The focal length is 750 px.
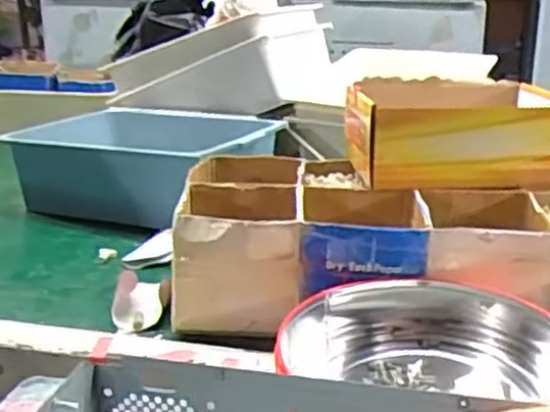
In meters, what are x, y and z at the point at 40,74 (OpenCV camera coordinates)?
(-0.497, -0.278, 1.614)

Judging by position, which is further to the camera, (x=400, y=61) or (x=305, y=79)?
(x=400, y=61)

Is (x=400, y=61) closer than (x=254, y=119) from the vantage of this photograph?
No

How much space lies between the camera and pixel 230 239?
0.71 meters

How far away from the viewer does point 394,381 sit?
660 millimetres

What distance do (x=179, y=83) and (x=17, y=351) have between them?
677 millimetres

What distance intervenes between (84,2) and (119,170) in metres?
0.93

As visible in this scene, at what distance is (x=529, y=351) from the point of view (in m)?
0.70

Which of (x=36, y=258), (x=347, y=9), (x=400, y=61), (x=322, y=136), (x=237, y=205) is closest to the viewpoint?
(x=237, y=205)

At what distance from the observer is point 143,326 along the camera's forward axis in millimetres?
784

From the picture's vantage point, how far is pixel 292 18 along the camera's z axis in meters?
1.31

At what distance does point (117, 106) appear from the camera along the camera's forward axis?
138.8cm

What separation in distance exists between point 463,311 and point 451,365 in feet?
0.33

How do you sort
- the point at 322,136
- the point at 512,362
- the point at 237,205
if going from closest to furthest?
the point at 512,362
the point at 237,205
the point at 322,136

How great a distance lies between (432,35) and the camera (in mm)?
1658

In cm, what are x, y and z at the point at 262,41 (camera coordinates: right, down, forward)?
(-2.0, -26.8, 122.6)

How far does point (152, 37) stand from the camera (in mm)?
1303

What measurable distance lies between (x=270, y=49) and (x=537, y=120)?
0.55 metres

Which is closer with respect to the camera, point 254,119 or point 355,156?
point 355,156

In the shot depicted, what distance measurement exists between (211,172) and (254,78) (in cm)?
40.9

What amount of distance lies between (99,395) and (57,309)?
1.112 ft

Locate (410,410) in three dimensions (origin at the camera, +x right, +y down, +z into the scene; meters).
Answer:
(0.082, 0.124, 0.453)

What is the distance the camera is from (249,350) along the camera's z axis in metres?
0.71
